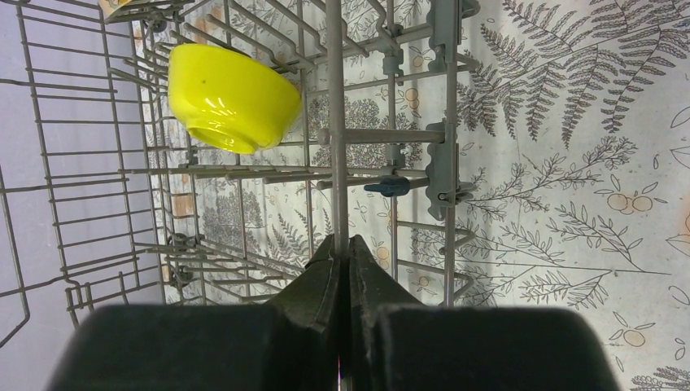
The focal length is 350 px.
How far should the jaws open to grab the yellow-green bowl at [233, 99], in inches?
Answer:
3.8 in
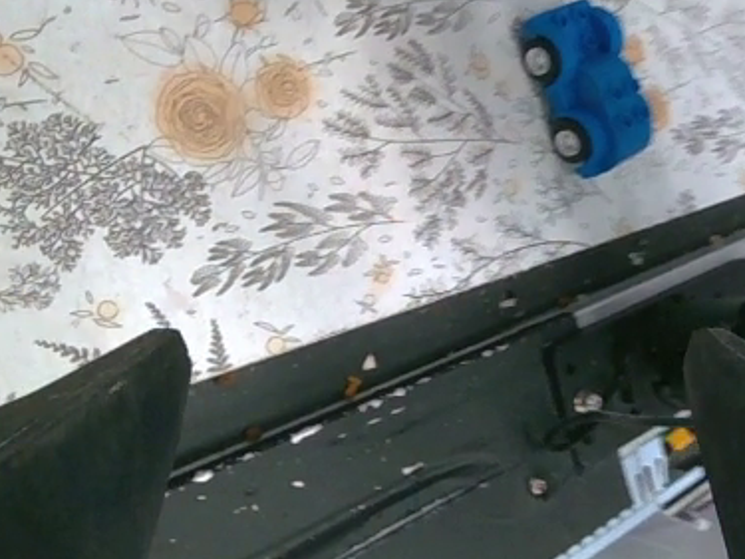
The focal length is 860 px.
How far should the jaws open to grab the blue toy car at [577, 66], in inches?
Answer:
2.0 in
